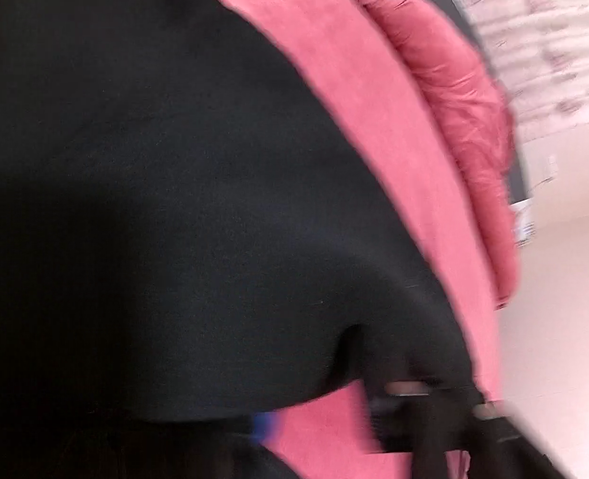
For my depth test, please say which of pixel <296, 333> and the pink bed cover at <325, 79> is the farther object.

the pink bed cover at <325, 79>

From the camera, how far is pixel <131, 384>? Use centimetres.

around 6.3 centimetres

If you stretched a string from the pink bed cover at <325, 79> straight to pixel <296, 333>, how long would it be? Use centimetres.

around 21.4 centimetres

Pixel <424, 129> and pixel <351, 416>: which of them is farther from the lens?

pixel <424, 129>

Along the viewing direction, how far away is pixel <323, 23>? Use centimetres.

around 28.5 centimetres

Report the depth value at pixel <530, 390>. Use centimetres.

around 117.1 centimetres

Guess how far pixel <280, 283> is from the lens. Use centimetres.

around 9.9 centimetres

